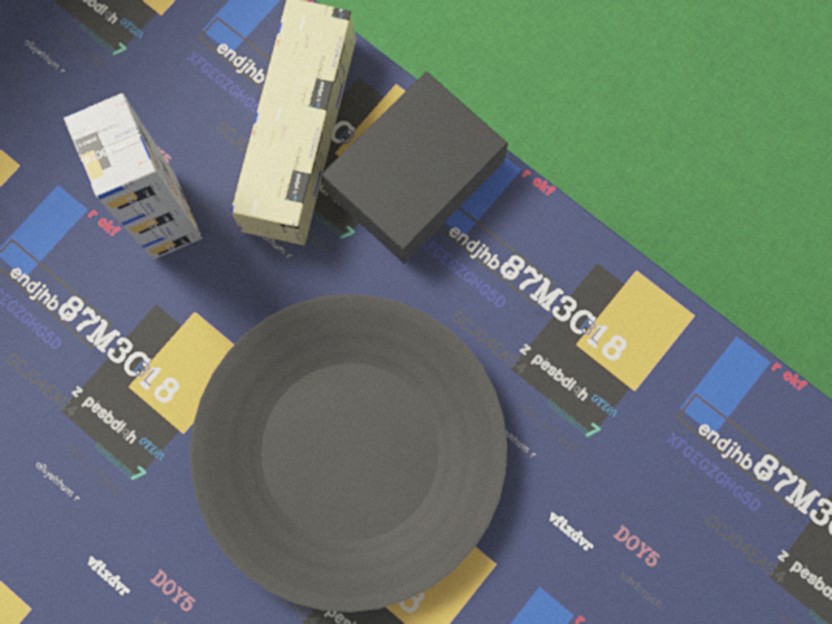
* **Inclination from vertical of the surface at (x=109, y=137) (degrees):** 90 degrees
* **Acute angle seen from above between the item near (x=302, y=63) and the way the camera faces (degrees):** 15 degrees
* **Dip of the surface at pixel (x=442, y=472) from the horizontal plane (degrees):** 20 degrees
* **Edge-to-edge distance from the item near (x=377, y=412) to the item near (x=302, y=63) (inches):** 1.8 inches
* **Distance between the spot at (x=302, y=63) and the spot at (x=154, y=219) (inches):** 6.1 inches
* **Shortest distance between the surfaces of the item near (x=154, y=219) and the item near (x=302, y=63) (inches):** 1.1 inches
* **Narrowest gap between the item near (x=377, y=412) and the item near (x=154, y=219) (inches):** 3.2 inches
